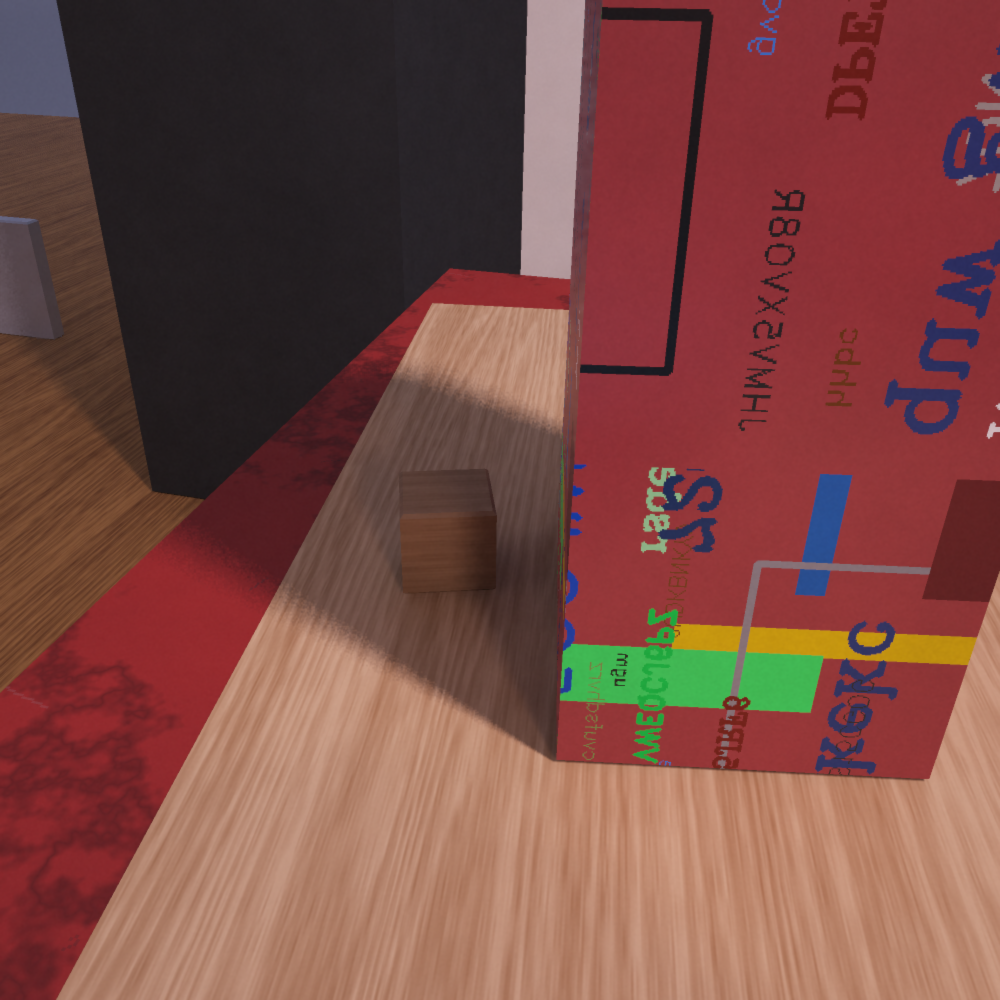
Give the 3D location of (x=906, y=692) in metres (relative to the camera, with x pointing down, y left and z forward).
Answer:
(0.032, -0.068, 0.159)

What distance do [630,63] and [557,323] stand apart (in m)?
0.263

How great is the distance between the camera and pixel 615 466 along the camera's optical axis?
0.462 feet

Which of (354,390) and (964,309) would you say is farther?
(354,390)

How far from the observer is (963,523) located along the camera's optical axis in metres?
0.142

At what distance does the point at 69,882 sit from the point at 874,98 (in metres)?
0.161

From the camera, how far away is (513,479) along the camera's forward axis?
0.264 m

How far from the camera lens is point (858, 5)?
0.109m

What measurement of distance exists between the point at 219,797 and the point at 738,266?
121 millimetres

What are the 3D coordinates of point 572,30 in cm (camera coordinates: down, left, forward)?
(-27.9, -4.3, 56.0)

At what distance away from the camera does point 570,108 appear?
22.90 inches

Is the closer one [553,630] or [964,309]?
[964,309]

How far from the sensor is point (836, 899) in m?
0.148

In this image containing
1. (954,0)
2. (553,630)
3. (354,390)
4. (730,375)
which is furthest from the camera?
(354,390)

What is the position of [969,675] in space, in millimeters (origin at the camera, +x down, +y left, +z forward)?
(36, -97, 195)

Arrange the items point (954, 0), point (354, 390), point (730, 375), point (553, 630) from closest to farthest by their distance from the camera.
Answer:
1. point (954, 0)
2. point (730, 375)
3. point (553, 630)
4. point (354, 390)

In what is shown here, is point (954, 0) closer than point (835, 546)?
Yes

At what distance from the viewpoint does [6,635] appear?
48.92 inches

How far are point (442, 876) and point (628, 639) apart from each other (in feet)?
0.158

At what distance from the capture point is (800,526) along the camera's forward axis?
144 millimetres

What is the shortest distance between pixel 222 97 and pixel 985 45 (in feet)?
4.161

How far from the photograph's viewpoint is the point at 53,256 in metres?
2.755
